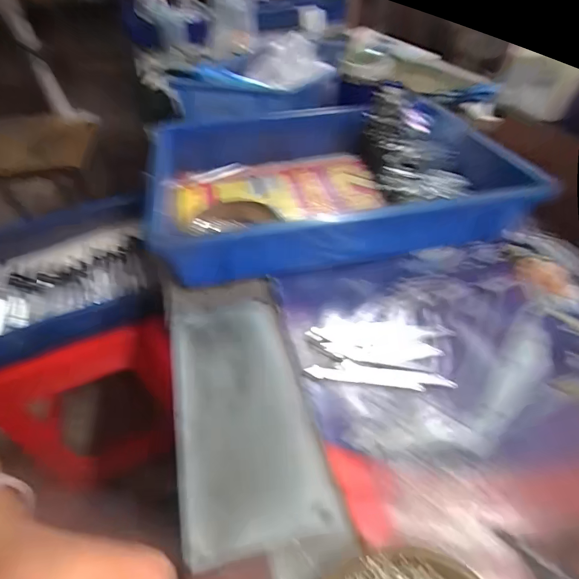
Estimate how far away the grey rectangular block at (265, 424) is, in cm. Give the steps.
Edge pixels: (263, 303), (279, 578)
Real size ≈ 22.4 cm
Size in the image = √((279 − 263)² + (578 − 303)²) = 275 px
Focal length ≈ 330 px
Distance = focal length × real size ÷ size in the image = 330 × 22.4 ÷ 275 = 26.9 cm
